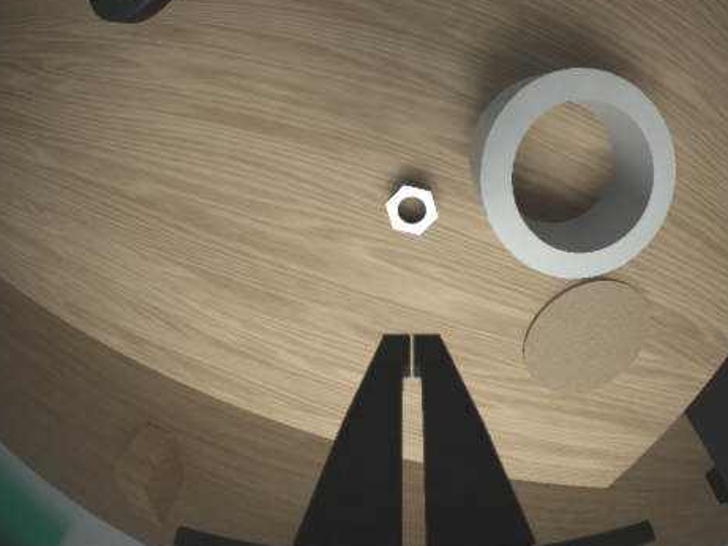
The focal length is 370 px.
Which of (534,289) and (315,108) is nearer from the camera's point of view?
(315,108)

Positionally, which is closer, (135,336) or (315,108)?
(315,108)

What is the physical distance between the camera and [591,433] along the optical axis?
27.7 cm

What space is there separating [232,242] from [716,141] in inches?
13.36

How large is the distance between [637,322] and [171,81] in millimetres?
367

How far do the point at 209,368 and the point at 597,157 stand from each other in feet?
1.112

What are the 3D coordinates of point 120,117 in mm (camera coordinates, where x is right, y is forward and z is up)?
(-181, 216, 112)

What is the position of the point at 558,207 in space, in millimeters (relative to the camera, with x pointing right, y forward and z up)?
(116, 198, 40)

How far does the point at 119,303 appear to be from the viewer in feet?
0.960

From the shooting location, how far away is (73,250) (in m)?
0.277

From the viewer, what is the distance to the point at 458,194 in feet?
0.678

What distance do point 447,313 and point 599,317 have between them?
0.361ft

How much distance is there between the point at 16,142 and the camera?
0.783 feet

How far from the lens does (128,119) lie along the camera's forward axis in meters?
0.216

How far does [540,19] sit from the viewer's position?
6.03 inches

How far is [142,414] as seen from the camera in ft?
4.852

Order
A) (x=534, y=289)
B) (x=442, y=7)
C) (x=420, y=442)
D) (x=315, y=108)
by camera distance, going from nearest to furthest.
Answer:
1. (x=442, y=7)
2. (x=315, y=108)
3. (x=534, y=289)
4. (x=420, y=442)
